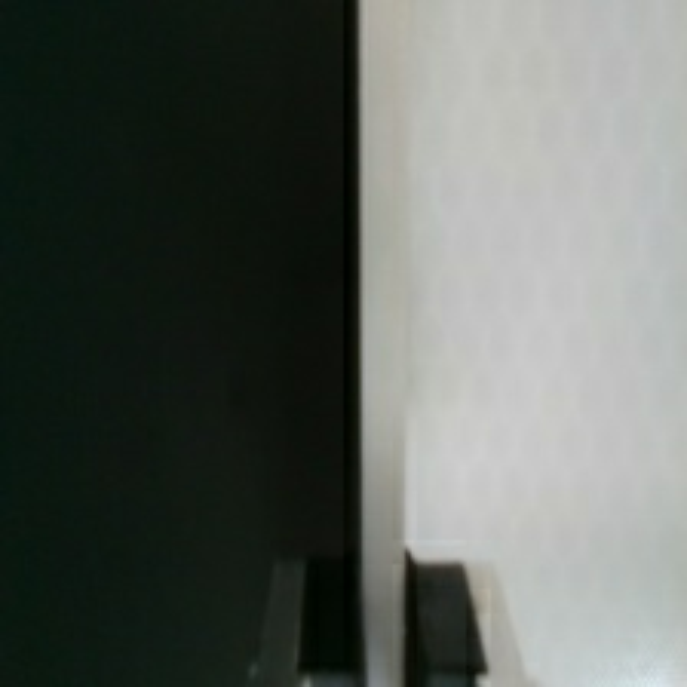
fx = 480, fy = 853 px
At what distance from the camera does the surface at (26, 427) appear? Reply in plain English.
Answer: The depth of the surface at (26, 427) is 11.8 centimetres.
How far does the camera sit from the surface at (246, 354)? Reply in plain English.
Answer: The estimated depth of the surface at (246, 354) from the camera is 11.0 centimetres.
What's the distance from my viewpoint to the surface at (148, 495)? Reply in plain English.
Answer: The distance from the camera to the surface at (148, 495) is 11.8 centimetres.
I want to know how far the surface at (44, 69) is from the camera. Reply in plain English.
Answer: The surface at (44, 69) sits 10.5 centimetres from the camera.
